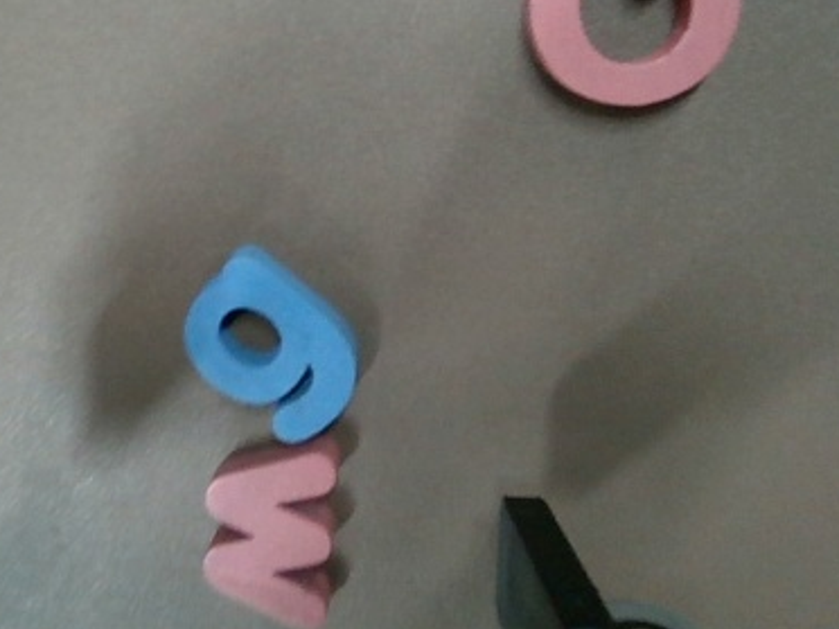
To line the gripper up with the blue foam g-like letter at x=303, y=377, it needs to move 1.1 cm right.
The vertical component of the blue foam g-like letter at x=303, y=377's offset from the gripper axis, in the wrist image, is 3.2 cm up.
